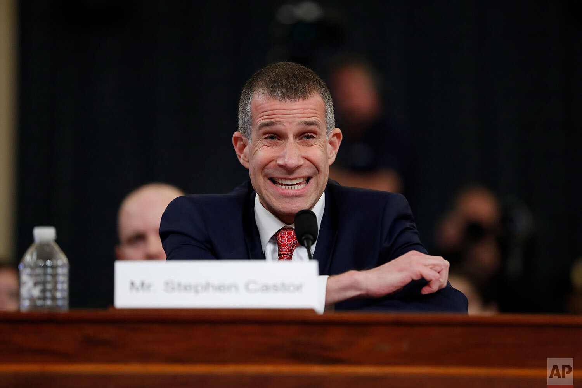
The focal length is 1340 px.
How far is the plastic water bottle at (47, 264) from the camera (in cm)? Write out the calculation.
Edges: (43, 226), (44, 310)
Actual size ≈ 20.0 cm
Size in the image = √((44 − 43)² + (310 − 226)²) = 84 px
Depth = focal length × actual size ÷ size in the image = 1340 × 20.0 ÷ 84 = 319.0 cm
